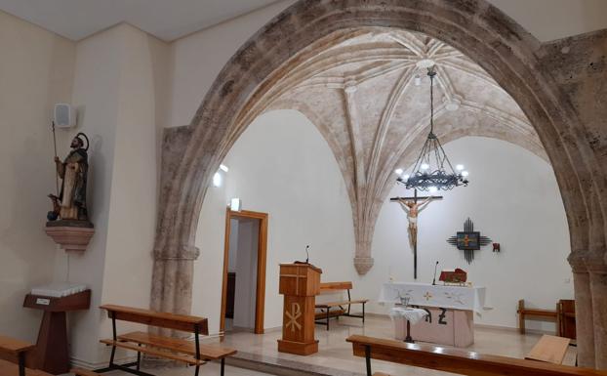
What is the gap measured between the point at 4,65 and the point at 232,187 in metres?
3.07

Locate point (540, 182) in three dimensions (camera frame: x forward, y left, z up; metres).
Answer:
(8.66, -4.33, 0.11)

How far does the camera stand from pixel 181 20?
5258mm

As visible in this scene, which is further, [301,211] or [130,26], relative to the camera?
[301,211]

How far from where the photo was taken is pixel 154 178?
5418 mm

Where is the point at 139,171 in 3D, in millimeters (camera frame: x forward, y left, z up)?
(5238, 1820, 184)

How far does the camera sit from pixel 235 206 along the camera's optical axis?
6719mm

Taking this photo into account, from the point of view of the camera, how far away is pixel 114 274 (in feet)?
16.0

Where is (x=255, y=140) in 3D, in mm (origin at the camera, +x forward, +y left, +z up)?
(7309, 746, 738)

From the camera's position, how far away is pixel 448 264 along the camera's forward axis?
9453 millimetres

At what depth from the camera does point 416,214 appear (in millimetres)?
9836

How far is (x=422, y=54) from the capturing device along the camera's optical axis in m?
6.88

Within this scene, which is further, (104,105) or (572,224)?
(104,105)

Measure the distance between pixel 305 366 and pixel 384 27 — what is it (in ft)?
11.2

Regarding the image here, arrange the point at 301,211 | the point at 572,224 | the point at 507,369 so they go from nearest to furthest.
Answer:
1. the point at 507,369
2. the point at 572,224
3. the point at 301,211

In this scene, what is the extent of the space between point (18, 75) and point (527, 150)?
8230 millimetres

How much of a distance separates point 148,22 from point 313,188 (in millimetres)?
4382

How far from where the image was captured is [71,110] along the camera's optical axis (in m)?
5.34

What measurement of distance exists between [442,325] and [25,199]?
561 centimetres

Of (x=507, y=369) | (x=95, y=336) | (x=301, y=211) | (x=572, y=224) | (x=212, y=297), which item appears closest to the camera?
(x=507, y=369)

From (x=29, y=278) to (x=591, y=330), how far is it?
5167 mm

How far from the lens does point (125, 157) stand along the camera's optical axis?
16.7 ft

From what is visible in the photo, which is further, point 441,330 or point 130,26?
point 441,330
